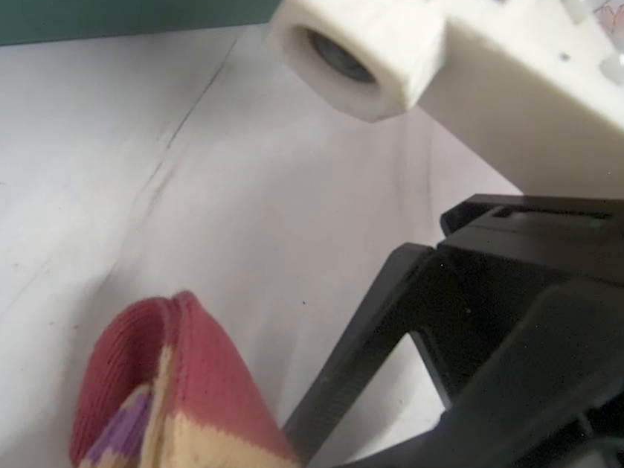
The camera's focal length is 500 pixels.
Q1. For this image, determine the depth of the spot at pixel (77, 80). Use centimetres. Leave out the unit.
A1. 15.2

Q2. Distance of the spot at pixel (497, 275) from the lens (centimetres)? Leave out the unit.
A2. 12.3

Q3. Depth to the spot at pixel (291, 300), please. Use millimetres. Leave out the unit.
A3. 174

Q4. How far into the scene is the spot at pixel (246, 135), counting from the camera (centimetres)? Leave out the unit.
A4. 19.9

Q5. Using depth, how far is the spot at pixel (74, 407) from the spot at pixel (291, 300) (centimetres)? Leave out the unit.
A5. 8.2

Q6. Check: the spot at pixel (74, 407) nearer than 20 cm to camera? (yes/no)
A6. yes

